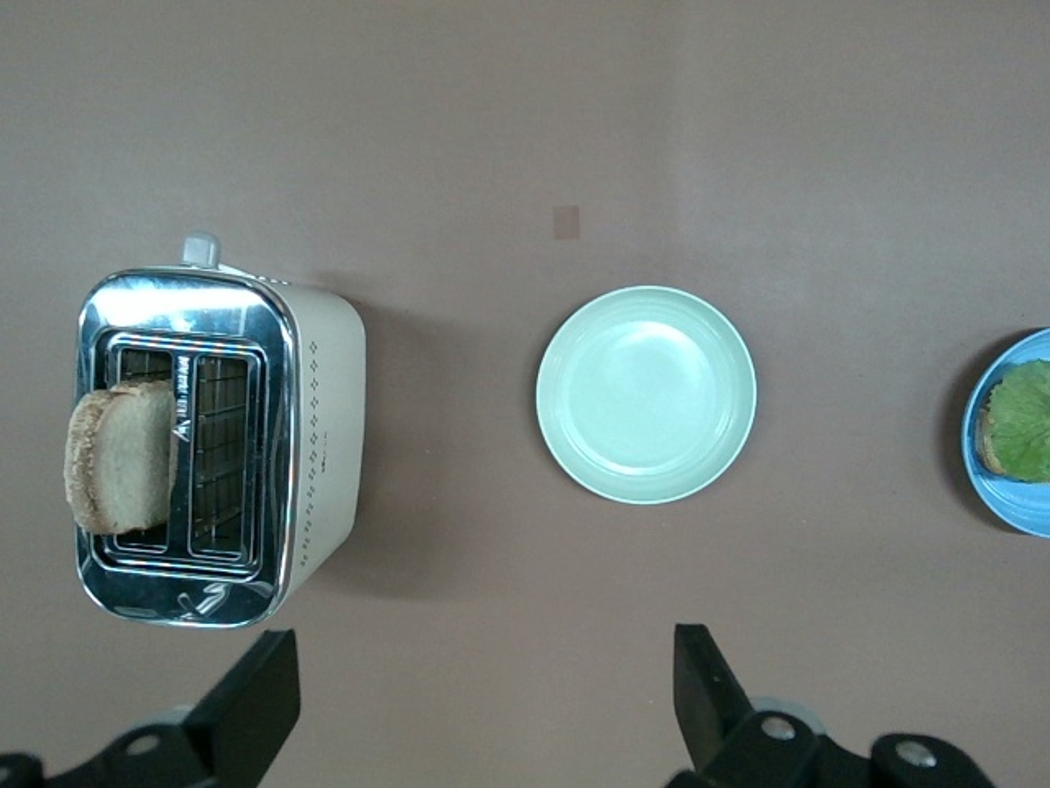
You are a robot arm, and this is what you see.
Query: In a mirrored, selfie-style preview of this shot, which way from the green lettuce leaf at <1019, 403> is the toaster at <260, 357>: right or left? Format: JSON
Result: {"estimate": "right"}
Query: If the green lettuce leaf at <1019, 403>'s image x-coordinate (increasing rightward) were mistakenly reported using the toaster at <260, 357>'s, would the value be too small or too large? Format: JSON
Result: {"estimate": "too small"}
